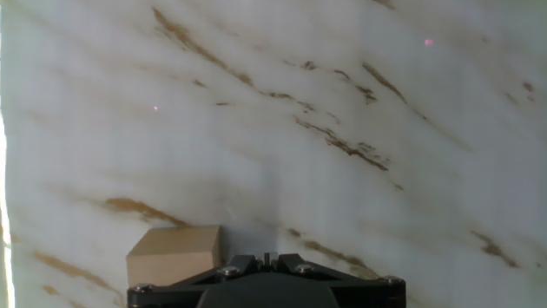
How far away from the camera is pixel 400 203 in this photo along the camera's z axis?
1.095 feet

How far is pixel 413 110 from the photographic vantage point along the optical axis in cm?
32.4

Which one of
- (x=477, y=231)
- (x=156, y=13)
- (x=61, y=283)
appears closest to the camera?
(x=156, y=13)

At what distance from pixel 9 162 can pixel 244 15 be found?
21.3 centimetres

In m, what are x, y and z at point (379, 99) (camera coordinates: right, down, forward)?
(0.087, -0.045, 0.320)

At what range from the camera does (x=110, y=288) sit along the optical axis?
32.2 centimetres

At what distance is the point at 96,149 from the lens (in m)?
0.31

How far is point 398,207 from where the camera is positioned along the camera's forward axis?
33.4cm

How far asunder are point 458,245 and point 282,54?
22.3 cm

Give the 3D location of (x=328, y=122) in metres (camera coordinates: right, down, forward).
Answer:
(0.045, -0.026, 0.319)

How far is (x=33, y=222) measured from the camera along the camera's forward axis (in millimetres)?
310

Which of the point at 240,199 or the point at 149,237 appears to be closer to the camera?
the point at 149,237

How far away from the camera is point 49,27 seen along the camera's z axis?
29.3cm

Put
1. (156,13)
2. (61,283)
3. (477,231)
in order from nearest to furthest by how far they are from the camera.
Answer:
(156,13), (61,283), (477,231)

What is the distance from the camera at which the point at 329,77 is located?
31.5cm

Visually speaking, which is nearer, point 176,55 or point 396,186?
point 176,55

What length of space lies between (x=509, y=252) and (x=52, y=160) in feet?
1.28

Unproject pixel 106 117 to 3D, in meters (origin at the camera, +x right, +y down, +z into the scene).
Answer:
(-0.129, -0.028, 0.304)

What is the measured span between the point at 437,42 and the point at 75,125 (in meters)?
0.29

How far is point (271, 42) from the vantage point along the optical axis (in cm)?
30.7

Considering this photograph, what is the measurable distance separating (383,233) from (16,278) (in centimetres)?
30.1

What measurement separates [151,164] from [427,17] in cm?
24.9
